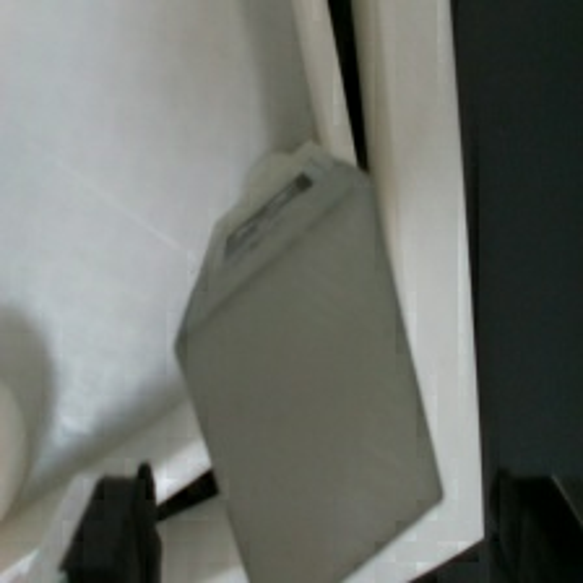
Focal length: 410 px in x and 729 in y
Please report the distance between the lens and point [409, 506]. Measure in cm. 6.1 cm
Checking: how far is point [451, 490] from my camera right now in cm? 13.7 cm
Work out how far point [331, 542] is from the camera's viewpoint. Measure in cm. 6.1 cm
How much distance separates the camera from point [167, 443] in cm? 14.2 cm
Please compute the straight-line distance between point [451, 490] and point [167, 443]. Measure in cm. 9.6 cm
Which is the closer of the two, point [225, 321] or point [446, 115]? point [225, 321]
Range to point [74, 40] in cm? 13.0 cm
